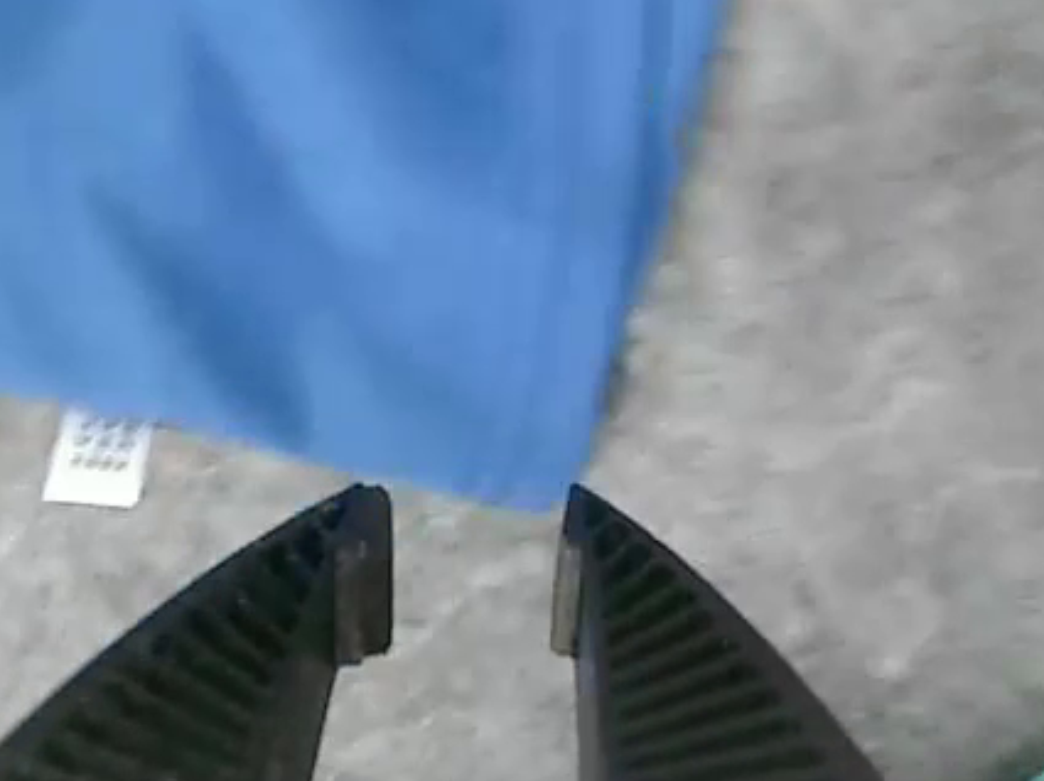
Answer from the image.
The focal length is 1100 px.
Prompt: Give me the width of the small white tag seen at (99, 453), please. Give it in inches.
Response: Best guess: 0.7in.

